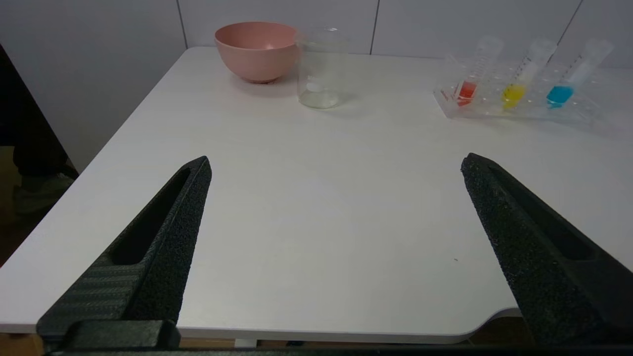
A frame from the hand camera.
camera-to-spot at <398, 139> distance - 45.7 centimeters
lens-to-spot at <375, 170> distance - 40.5 centimeters
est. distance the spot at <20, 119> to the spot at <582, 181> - 128.6 centimeters
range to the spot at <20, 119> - 89.6 centimeters
